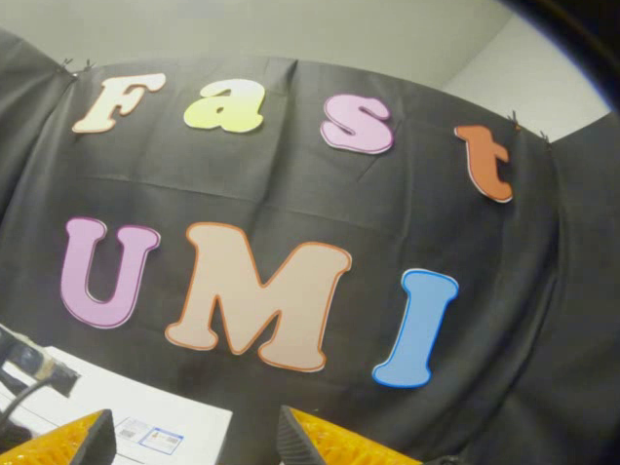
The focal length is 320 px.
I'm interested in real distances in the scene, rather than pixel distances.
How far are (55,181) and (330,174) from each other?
75.4 centimetres

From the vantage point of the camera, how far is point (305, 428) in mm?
114

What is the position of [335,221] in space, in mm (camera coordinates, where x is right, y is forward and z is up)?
(58, 689, 27)

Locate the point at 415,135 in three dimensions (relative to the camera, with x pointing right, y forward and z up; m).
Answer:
(0.306, 0.776, 0.296)

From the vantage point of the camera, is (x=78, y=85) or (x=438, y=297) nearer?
(x=438, y=297)

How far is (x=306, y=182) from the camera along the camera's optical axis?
2.326 ft

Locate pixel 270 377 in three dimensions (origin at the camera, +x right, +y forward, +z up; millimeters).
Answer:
(-66, 585, -345)

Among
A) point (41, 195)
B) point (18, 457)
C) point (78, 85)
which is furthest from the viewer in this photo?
point (78, 85)

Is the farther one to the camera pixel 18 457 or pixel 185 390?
pixel 185 390

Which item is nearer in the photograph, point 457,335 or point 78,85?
point 457,335

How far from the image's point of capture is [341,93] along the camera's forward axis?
0.804 metres

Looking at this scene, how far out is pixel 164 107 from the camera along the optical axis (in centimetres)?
73.9

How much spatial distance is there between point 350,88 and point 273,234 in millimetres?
549

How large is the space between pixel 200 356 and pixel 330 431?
56.5cm

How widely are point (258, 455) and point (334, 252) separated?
0.554 meters

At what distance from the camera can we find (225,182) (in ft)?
2.265

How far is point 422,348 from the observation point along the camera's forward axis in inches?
24.95

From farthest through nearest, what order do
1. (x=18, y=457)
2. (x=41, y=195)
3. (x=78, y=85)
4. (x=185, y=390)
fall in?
(x=78, y=85) → (x=41, y=195) → (x=185, y=390) → (x=18, y=457)

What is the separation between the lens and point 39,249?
591 millimetres

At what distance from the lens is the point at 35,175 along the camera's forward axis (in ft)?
2.136

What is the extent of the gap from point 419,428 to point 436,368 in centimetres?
17.3

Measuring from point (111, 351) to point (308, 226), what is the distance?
0.567 m

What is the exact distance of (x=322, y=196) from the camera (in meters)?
0.703
